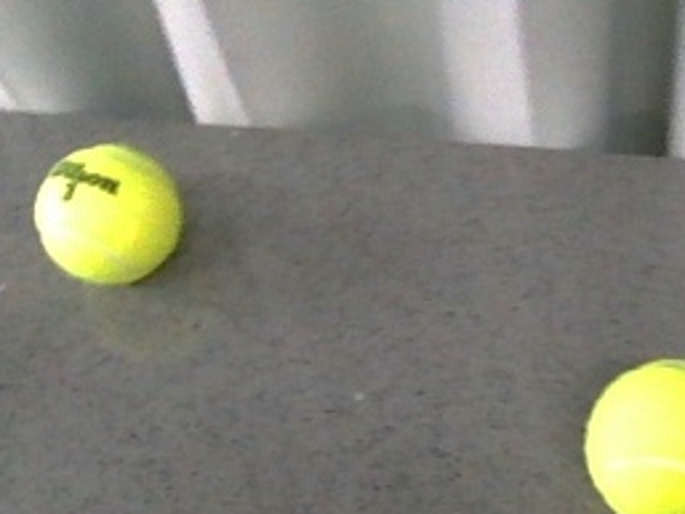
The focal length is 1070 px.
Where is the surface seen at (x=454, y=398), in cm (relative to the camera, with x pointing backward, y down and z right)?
(-47.9, 6.5, 5.2)

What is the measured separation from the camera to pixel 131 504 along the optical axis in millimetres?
471

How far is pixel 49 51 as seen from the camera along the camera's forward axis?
66.8 centimetres

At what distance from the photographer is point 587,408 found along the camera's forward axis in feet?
1.510

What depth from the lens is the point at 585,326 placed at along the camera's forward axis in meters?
0.494

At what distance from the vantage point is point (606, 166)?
1.867 ft

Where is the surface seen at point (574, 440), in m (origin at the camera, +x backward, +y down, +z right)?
(-0.450, 0.080, 0.101)

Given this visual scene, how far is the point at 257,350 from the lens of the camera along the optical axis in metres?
0.521

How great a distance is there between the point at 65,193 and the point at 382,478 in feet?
0.681

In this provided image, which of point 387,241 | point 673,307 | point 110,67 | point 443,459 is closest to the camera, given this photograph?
point 443,459

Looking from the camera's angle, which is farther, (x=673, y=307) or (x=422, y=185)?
(x=422, y=185)

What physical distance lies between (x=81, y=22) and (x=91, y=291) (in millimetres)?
181

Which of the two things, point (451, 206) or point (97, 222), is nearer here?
point (97, 222)

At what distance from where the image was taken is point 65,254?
535 mm

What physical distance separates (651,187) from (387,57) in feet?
0.556

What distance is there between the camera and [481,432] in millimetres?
463

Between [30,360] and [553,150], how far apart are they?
295mm

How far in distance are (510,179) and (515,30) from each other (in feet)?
0.269

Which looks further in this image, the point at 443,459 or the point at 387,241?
the point at 387,241

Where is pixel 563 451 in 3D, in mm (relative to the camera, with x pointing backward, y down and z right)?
(-448, 84, 96)

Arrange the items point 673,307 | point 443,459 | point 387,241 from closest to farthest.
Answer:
point 443,459 < point 673,307 < point 387,241

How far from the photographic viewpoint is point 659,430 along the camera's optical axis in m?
0.378

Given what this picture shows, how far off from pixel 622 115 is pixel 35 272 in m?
0.330
